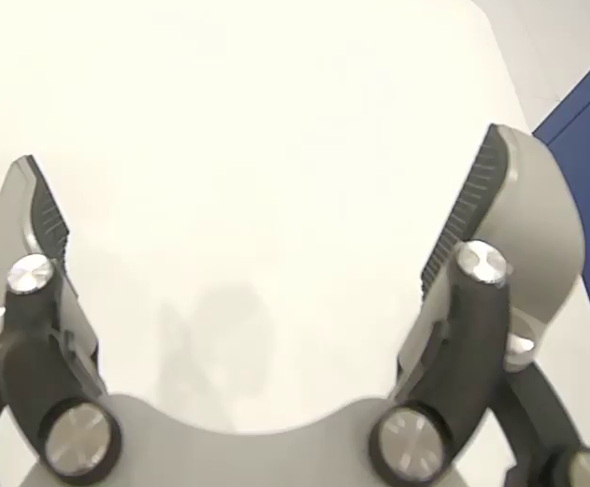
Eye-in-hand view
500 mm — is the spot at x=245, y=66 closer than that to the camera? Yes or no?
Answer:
yes
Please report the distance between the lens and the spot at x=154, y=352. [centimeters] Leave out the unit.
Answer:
21.5
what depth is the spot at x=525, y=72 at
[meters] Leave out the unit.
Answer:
1.540
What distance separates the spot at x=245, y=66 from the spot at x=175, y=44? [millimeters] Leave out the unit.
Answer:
56
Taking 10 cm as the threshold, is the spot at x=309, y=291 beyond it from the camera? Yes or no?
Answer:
yes
